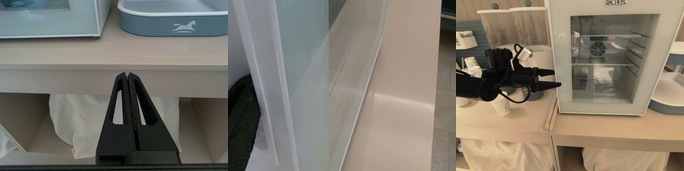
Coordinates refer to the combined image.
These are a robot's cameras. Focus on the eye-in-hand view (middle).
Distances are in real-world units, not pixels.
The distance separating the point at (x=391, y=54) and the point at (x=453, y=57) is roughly one hundred sixty-four centimetres.
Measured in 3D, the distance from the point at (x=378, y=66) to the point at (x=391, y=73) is three centimetres.
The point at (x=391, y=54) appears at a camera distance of fifty-two centimetres.
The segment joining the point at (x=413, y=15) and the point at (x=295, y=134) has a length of fifty-six centimetres.
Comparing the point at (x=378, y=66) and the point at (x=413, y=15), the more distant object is the point at (x=413, y=15).
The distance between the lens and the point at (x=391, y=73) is forty-eight centimetres.
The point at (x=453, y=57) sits two hundred centimetres from the camera.
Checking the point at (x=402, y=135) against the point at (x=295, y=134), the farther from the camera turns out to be the point at (x=402, y=135).
